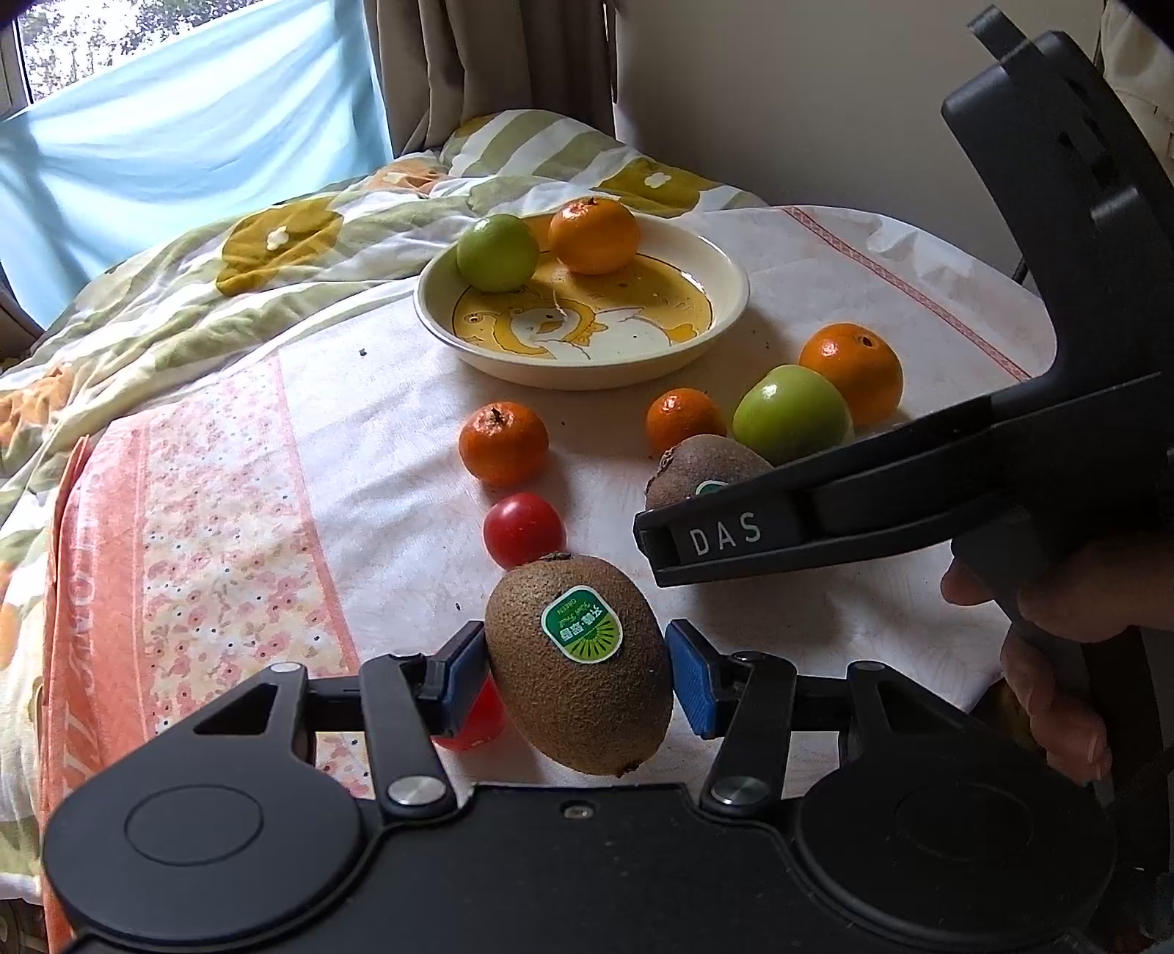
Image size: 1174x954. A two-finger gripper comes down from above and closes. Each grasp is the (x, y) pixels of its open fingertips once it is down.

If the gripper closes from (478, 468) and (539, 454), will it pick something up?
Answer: No

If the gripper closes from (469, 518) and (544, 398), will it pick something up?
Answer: No

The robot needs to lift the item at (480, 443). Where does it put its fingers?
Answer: [[435, 449], [585, 470]]

